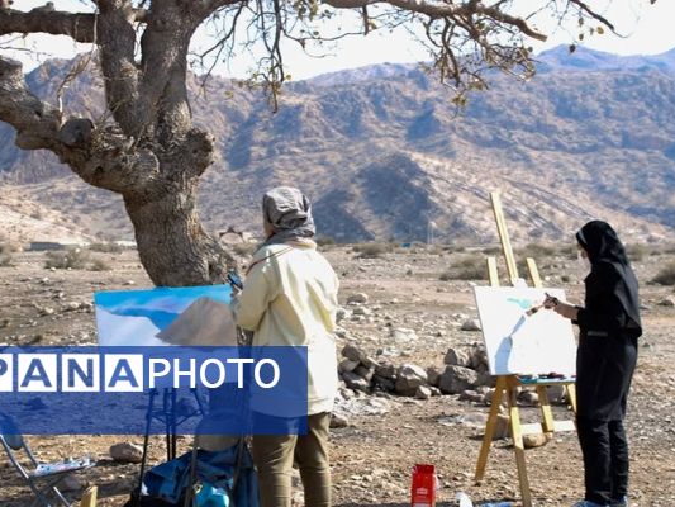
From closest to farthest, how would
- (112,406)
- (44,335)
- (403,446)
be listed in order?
1. (403,446)
2. (112,406)
3. (44,335)

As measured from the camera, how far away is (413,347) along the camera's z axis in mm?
14025

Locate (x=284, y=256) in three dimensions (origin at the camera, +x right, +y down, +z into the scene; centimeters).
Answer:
(-24, 1, 456)

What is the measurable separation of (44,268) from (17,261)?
13.3 ft

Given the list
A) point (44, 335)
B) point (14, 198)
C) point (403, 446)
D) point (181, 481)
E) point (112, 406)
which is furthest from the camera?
point (14, 198)

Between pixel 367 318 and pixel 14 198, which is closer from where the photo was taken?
pixel 367 318

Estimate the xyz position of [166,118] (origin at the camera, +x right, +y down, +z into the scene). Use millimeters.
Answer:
(-1203, -949, 6994)

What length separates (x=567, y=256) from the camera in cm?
4039

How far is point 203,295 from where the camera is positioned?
5611 mm

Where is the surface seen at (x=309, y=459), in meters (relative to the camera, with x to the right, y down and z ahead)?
(-0.13, 0.99, 4.81)

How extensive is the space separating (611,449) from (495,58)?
450 cm

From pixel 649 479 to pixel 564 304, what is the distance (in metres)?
1.78

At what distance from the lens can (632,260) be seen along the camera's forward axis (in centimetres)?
3982

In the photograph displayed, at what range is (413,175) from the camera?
7361 centimetres

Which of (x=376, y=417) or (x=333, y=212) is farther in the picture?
(x=333, y=212)

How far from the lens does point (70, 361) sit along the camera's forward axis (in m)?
9.70

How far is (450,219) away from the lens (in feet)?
221

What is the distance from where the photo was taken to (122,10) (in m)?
7.03

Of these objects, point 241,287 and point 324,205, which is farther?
point 324,205

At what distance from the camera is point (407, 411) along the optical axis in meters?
9.56

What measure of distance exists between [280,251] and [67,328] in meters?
11.7

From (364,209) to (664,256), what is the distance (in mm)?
32800

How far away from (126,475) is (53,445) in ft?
4.99
